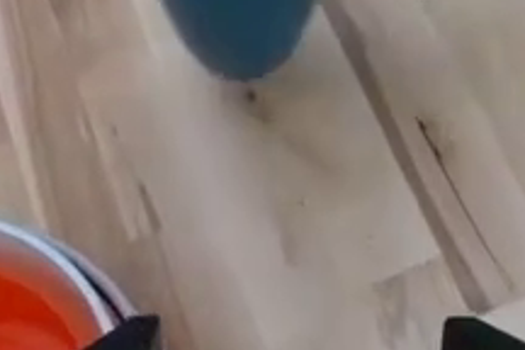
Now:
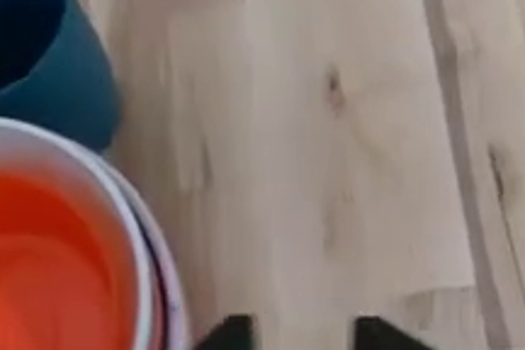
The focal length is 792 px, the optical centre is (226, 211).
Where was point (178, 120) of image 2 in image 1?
[111, 171]
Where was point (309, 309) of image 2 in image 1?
[287, 322]
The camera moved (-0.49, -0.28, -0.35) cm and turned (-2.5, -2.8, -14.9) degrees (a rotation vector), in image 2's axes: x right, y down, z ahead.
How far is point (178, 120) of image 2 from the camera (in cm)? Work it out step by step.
Match in image 1: (111, 171)
Lens distortion: small
Corrected for the turn = (111, 171) rotated by (2.5, 2.8, 14.9) degrees = (168, 114)
Disparity in x = 168 - 178 = -10 px
Pixels from centre = 168 - 226 = -58 px
Depth = (focal length * move right - pixels from centre * move ahead) / disparity = (792 * (-0.49) - (-58) * (-0.35)) / (-10) = (-388.08 - 20.3) / (-10) = -408.38 / (-10) = 40.8 cm
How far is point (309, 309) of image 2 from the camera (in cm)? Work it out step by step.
Match in image 1: (287, 322)
Lens distortion: small
Corrected for the turn = (287, 322) rotated by (2.5, 2.8, 14.9) degrees = (299, 305)
Disparity in x = 299 - 309 = -10 px
Pixels from centre = 299 - 226 = 73 px
Depth = (focal length * move right - pixels from centre * move ahead) / disparity = (792 * (-0.49) - 73 * (-0.35)) / (-10) = (-388.08 - (-25.55)) / (-10) = -362.53 / (-10) = 36.3 cm
